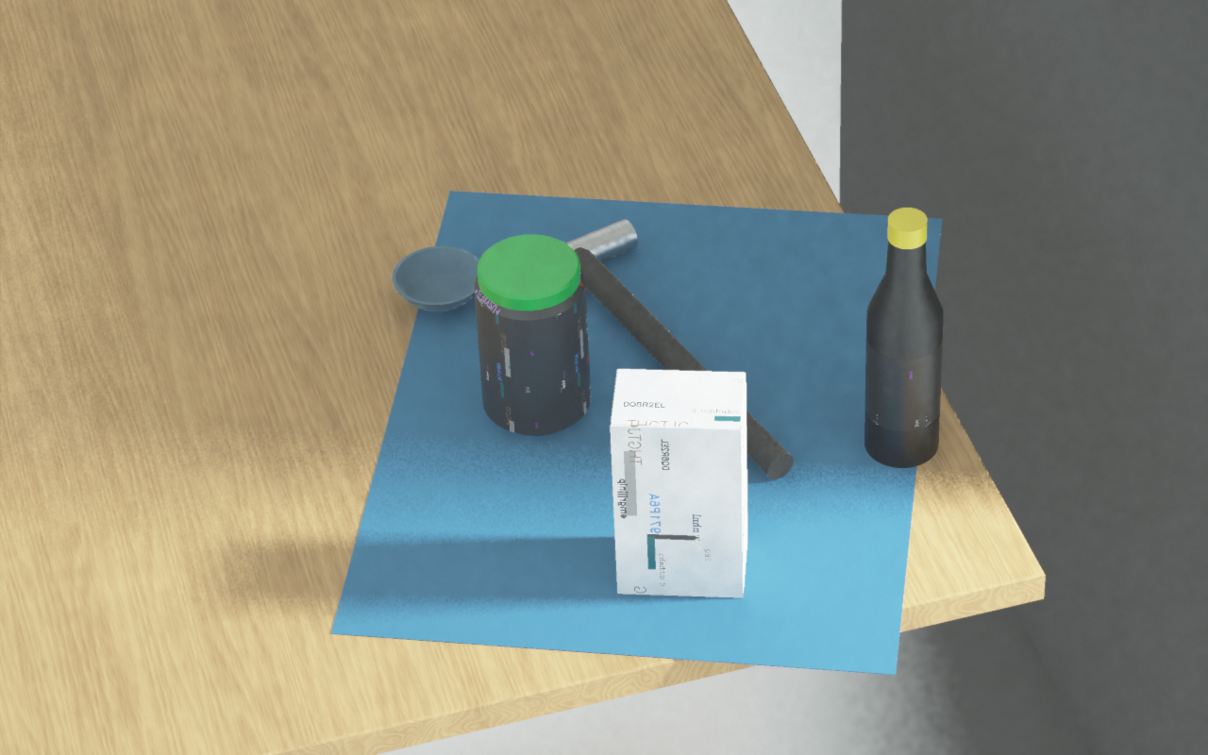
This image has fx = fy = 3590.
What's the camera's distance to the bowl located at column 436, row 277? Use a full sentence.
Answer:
The depth of the bowl located at column 436, row 277 is 3.08 metres.
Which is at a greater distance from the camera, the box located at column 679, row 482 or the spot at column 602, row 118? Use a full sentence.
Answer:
Between the box located at column 679, row 482 and the spot at column 602, row 118, the greater distance from the camera belongs to the spot at column 602, row 118.
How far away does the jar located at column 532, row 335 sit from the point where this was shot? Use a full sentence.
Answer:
The distance from the camera to the jar located at column 532, row 335 is 2.85 metres.
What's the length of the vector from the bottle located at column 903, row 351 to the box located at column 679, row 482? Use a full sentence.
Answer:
Between the bottle located at column 903, row 351 and the box located at column 679, row 482, the distance is 0.23 metres.
